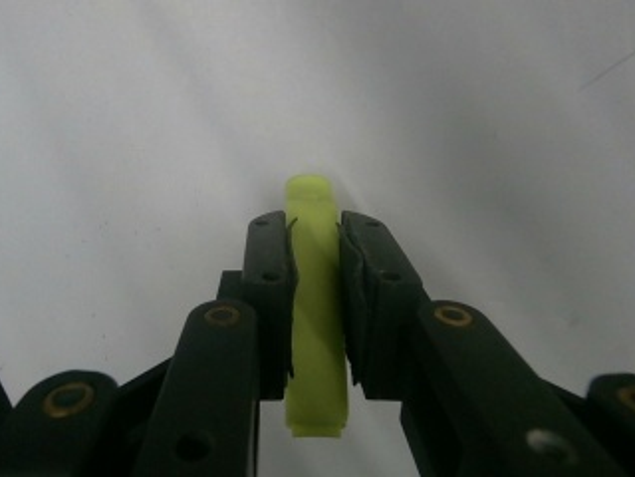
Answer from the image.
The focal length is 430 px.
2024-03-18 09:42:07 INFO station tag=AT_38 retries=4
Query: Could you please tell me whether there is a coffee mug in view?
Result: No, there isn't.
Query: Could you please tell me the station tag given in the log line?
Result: AT_38
Query: Depth reading at the yellow-green strip at (316, 299)? Roughly is fine.
Result: approx. 94 mm
Query: What's the z-distance of the point at (427, 82) from the camera? Roughly is fine.
Result: approx. 143 mm
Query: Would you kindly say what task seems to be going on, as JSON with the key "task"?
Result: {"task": "gripping or picking up a yellow-green strip-shaped object with a two-fingered gripper"}
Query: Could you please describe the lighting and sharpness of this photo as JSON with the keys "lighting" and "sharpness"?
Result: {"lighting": "dim", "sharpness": "slightly soft"}
